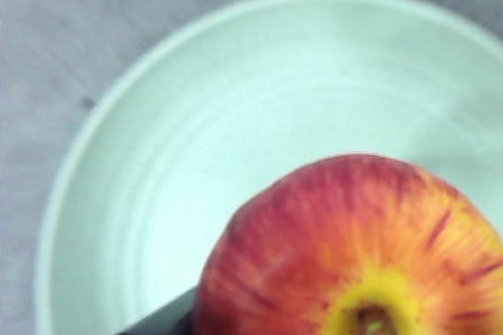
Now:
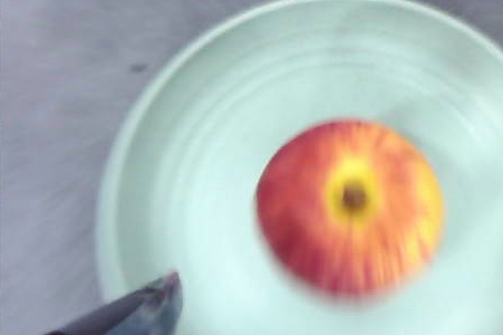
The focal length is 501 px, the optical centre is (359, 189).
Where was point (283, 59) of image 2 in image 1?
[245, 77]
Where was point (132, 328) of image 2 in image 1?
on the gripper
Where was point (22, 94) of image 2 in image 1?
out of view
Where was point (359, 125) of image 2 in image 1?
moved
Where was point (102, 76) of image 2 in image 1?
[51, 116]
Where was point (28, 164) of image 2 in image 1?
out of view
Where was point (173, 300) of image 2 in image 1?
on the gripper
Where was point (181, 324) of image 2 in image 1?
on the gripper
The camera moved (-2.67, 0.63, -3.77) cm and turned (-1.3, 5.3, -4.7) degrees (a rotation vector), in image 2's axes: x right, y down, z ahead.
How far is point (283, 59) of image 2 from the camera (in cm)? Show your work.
Same point in image 1: (245, 77)
Lens distortion: small
Corrected for the turn = (245, 77) rotated by (1.3, -5.3, 4.7) degrees = (205, 51)
Parallax in x = 205 - 283 = -78 px
Pixels from centre = 205 - 359 = -154 px
Depth = (focal length * move right - pixels from centre * move ahead) / parallax = (501 * (-2.67) - (-154) * (-3.77)) / (-78) = (-1337.67 - 580.58) / (-78) = -1918.25 / (-78) = 24.6 cm
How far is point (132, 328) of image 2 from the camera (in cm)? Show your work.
Same point in image 1: it moves with the camera, so can't triangulate
Estimated depth ≈ 8.7 cm
